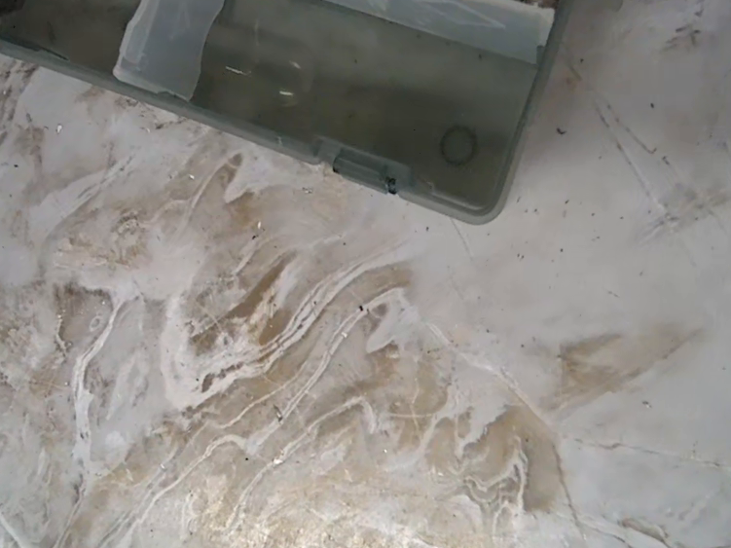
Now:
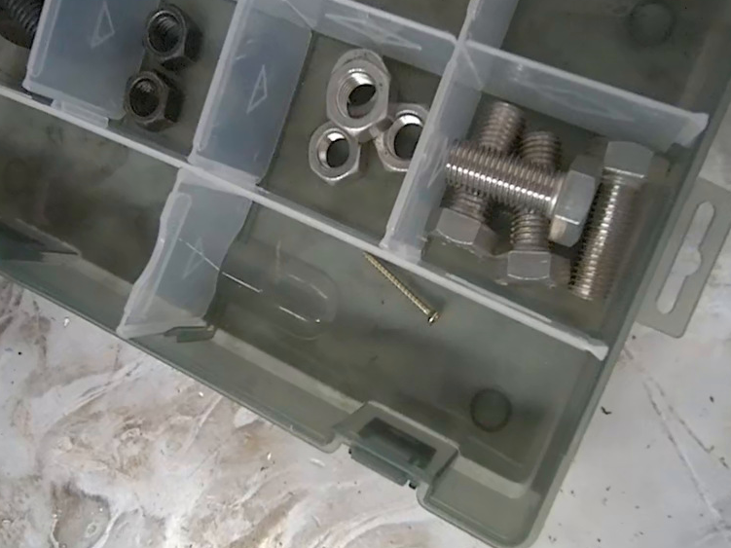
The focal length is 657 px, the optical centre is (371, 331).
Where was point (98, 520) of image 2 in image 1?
[101, 313]
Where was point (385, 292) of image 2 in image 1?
[357, 51]
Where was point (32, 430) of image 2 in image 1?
[32, 238]
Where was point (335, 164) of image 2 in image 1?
out of view
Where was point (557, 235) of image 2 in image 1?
out of view
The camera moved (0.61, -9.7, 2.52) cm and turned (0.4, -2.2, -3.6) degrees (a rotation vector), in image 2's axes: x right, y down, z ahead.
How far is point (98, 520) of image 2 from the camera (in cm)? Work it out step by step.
Match in image 1: (101, 313)
Lens distortion: small, but non-square pixels can throw off triangulation
Estimated depth: about 30.7 cm
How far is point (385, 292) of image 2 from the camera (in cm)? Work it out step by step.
Match in image 1: (357, 51)
Lens distortion: small, but non-square pixels can throw off triangulation
Estimated depth: about 26.1 cm
